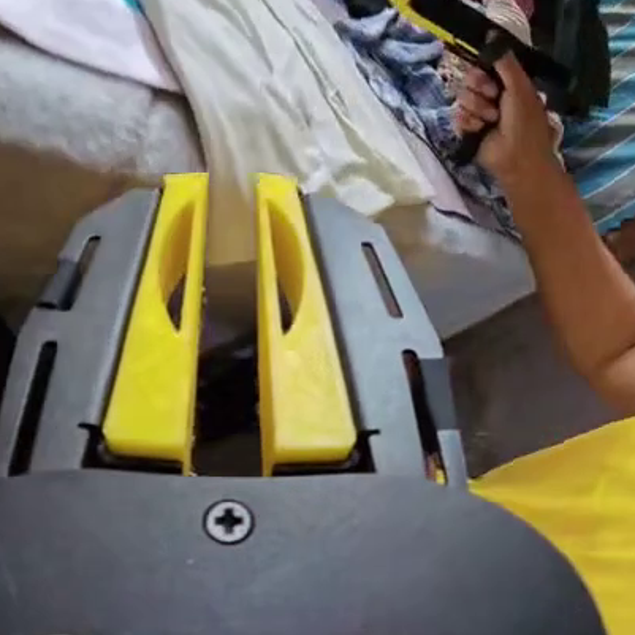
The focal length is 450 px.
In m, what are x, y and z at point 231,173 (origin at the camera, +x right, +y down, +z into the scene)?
(-0.069, -0.117, 0.349)

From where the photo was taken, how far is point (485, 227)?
97.5 centimetres

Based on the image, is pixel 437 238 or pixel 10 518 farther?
pixel 437 238

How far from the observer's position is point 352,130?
56.8cm

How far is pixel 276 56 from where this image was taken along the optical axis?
49.4 centimetres

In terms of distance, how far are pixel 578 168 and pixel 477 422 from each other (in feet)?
3.90

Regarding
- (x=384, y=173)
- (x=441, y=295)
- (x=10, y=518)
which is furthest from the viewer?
(x=441, y=295)

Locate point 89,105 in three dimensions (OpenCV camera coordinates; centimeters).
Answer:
(-15.8, -14.4, 25.9)

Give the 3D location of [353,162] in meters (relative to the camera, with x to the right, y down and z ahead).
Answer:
(0.050, -0.190, 0.542)

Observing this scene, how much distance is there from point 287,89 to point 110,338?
0.49 meters

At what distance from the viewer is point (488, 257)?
0.95 metres

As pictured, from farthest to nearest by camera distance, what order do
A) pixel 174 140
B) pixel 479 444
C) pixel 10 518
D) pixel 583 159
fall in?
1. pixel 479 444
2. pixel 583 159
3. pixel 174 140
4. pixel 10 518

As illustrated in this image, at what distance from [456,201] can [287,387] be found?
86.9 cm

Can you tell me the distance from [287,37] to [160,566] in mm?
639

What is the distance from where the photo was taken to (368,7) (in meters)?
0.88

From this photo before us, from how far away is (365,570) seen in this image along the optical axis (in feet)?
0.18

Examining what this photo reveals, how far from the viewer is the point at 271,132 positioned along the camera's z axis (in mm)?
407

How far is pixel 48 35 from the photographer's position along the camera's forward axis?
0.767 ft

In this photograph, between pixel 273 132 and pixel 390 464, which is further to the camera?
pixel 273 132

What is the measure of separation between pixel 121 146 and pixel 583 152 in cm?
178.3

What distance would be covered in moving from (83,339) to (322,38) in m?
0.71

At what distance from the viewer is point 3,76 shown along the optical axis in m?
0.21
